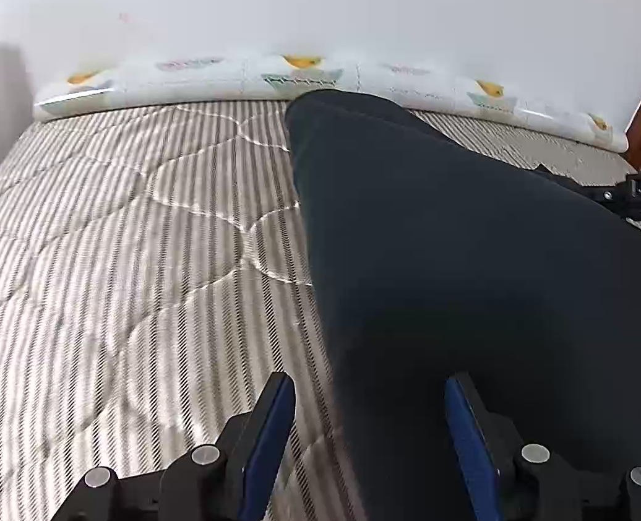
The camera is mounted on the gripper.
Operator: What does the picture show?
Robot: A dark fabric item lies on a striped, quilted surface with a long white patterned roll along the wall behind it, and black gripper fingers with blue pads in front.
Operator: Is the surface at (55, 221) farther from the camera than the white patterned bolster seen at (313, 78)? Write 1 for yes and 0 for no.
Robot: 0
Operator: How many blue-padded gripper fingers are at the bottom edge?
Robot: There are two blue-padded gripper fingers at the bottom edge.
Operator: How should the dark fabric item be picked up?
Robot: Pinch a fold or edge of the fabric between the fingers and lift it gently so it doesn't snag.
Operator: Which is the far one, the striped bed seen at (127, 276) or the dark navy garment seen at (474, 276)?
Robot: striped bed
